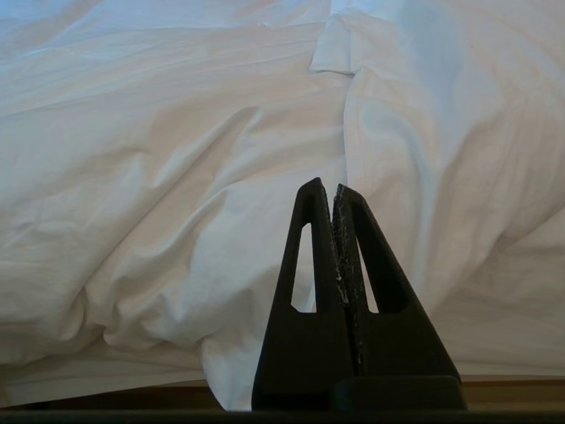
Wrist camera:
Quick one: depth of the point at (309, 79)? Approx. 377 mm
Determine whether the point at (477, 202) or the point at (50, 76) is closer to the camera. The point at (477, 202)
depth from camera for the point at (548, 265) Approx. 340 mm
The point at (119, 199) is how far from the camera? Approx. 296 mm
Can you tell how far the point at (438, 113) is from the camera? Approx. 301 mm
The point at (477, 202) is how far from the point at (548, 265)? Approx. 141 mm
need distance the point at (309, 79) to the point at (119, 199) Approx. 210 mm
